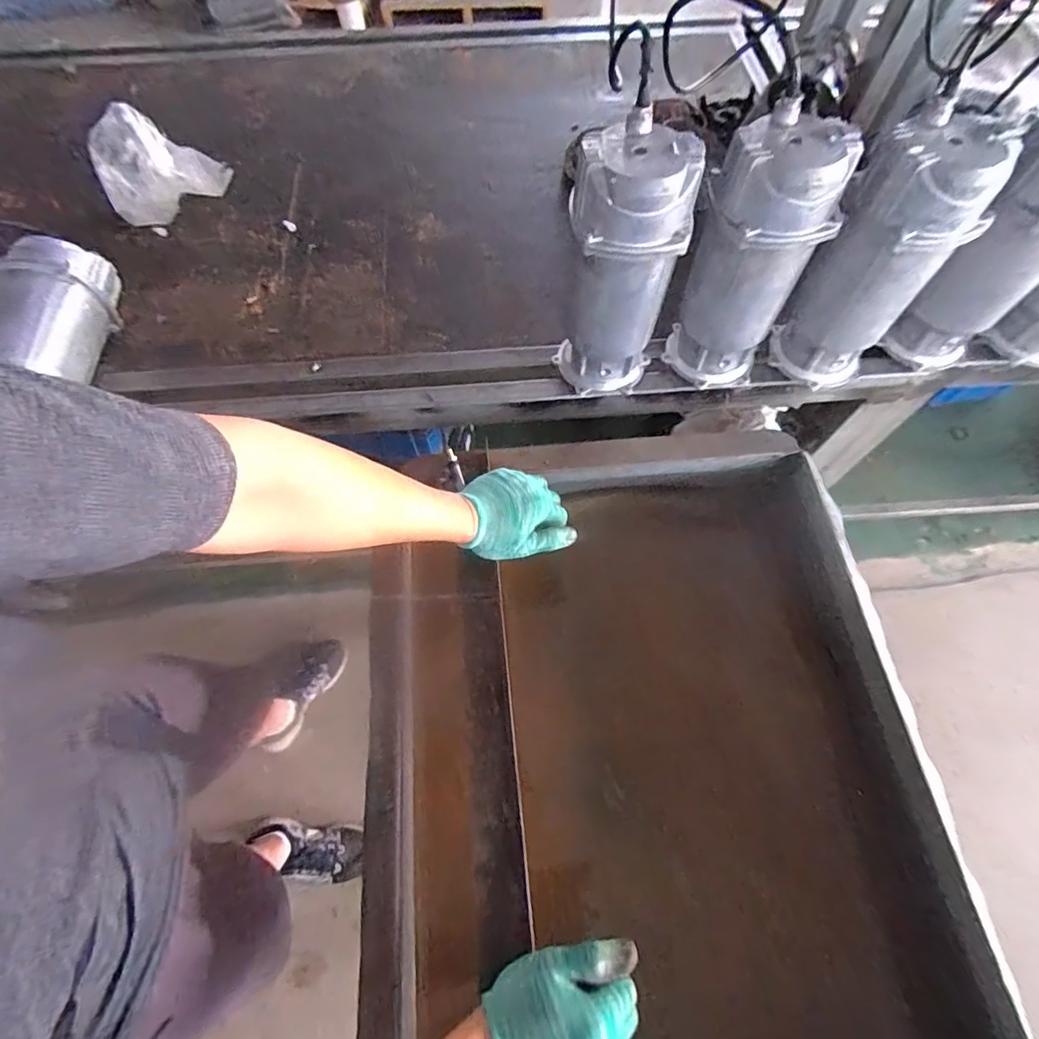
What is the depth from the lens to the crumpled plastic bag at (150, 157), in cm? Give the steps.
Edges: (97, 119), (222, 196)
Actual size across the line of sight ≈ 25.0 cm
Apparent size = √((222 − 97)² + (196 − 119)²) = 147 px
Focal length ≈ 510 px
Distance = focal length × actual size / apparent size = 510 × 25.0 / 147 = 86.7 cm
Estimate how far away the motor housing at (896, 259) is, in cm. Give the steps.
Edges: (973, 112), (807, 382)
Actual size across the line of sight ≈ 39.4 cm
Apparent size = √((973 − 807)² + (382 − 112)²) = 317 px
Distance = focal length × actual size / apparent size = 510 × 39.4 / 317 = 63.4 cm
